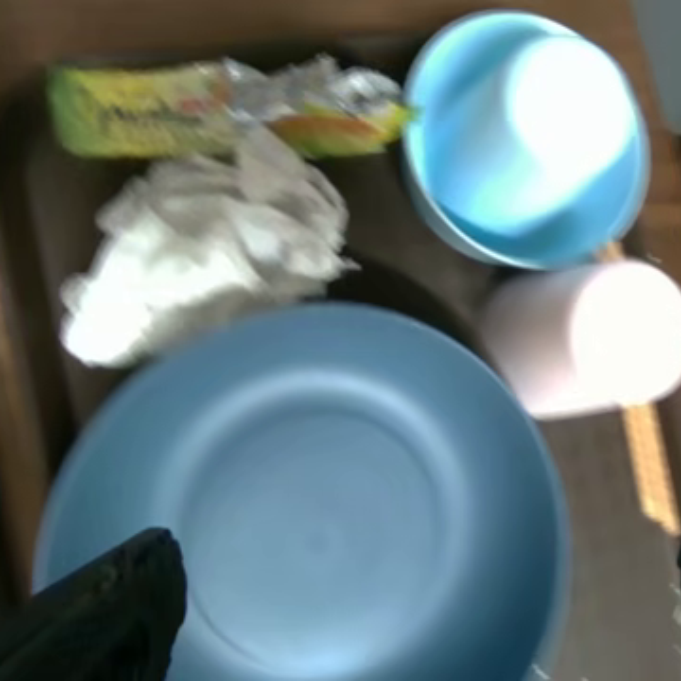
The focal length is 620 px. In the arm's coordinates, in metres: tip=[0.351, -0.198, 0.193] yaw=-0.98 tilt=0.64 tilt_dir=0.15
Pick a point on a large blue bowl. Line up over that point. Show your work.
Large blue bowl: at (305, 511)
Where the gripper would land: (297, 461)
Gap right in the picture ≈ 0.004 m
Gap up in the picture ≈ -0.023 m
Picture right, in the arm's axes = (cos(yaw), sin(yaw)) = (cos(-0.98), sin(-0.98)) = (0.557, -0.830)
Picture up, in the arm's axes = (-sin(yaw), cos(yaw)) = (0.830, 0.557)
Move = gap right × picture right + gap up × picture up = 0.004 × (0.557, -0.830) + (-0.023) × (0.830, 0.557) = (-0.017, -0.016) m
New position = tip + move = (0.351, -0.198) + (-0.017, -0.016) = (0.334, -0.214) m
Length of the move = √((-0.017)² + (-0.016)²) = 0.023 m
Already lined up (within 0.02 m)? 0.023 ≥ 0.02, so no
